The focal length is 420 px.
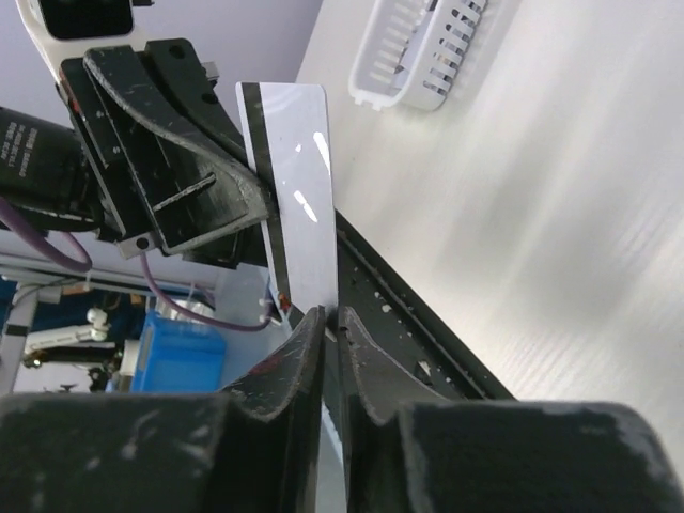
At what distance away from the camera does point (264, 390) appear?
0.254 ft

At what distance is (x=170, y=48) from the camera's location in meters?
0.207

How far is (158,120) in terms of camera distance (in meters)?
0.182

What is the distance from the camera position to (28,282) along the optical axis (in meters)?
0.663

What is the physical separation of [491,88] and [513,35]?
0.110 ft

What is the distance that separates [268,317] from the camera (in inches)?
20.65

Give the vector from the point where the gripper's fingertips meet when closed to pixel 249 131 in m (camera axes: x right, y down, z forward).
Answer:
(-0.030, -0.067, 0.004)

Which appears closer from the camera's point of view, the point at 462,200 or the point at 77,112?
the point at 77,112

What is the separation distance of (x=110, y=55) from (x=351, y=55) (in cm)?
34.2

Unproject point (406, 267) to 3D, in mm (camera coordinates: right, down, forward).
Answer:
(49, 6, 318)

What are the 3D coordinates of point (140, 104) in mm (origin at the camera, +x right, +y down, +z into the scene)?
(-90, -70, 185)

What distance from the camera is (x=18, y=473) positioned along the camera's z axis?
1.17 inches

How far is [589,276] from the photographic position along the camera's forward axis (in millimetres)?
195

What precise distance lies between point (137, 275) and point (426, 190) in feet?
2.047

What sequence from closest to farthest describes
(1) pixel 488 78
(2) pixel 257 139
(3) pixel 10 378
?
(2) pixel 257 139
(1) pixel 488 78
(3) pixel 10 378

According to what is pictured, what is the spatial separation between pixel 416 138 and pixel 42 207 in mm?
267

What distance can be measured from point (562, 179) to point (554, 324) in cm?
7.5

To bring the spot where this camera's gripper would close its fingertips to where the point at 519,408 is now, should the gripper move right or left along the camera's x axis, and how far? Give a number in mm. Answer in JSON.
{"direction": "right", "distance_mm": 18}

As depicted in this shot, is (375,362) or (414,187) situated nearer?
(375,362)

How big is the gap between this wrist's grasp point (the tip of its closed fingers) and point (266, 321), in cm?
38.6

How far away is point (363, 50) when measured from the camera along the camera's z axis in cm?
36.0

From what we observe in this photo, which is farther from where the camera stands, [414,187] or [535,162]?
[414,187]

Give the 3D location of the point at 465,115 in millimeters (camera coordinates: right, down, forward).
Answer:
(86, -101, 291)

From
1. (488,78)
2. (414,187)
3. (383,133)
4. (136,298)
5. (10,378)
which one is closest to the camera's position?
(488,78)

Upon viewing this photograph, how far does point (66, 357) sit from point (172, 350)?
2.721 ft

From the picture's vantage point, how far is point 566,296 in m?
0.203

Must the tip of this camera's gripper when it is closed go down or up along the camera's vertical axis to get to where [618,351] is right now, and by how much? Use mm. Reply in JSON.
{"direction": "down", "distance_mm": 19}
